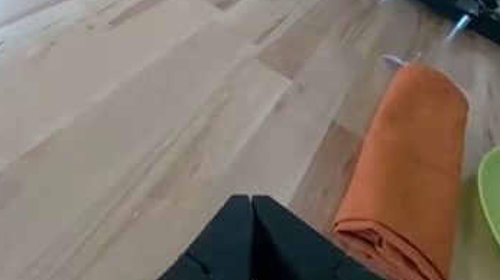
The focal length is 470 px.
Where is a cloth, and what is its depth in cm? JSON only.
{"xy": [401, 204], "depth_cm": 28.9}
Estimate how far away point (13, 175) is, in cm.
24.1
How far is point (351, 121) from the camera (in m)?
0.386
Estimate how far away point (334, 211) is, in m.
0.304
